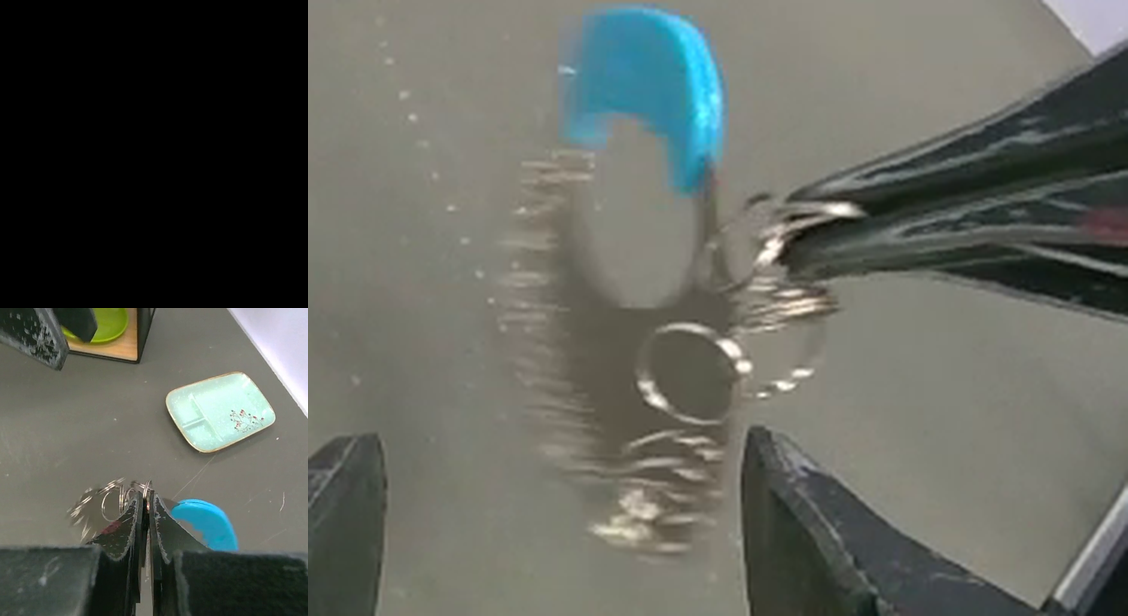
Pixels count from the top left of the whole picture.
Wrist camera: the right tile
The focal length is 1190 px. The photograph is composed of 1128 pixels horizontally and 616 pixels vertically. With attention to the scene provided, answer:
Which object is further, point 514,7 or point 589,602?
point 514,7

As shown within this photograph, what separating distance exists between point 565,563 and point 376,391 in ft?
0.303

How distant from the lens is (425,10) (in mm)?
507

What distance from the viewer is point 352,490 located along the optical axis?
0.123 meters

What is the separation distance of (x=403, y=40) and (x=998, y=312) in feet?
1.018

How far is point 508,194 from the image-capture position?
1.596 ft

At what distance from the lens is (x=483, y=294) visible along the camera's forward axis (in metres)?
0.459

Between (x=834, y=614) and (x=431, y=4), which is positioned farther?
(x=431, y=4)

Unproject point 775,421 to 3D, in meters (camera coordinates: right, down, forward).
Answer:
(0.023, 0.048, 0.504)

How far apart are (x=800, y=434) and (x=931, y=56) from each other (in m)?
0.260

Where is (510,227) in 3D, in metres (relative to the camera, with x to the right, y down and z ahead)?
(-0.085, -0.033, 0.479)

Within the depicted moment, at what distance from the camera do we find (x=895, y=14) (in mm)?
668

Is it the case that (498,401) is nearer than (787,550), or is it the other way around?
(787,550)

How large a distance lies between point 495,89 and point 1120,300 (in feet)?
1.072

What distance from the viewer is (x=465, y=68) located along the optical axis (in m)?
0.504

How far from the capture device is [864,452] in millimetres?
521

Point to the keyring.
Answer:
(742, 318)

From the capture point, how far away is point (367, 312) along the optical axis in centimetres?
43.1
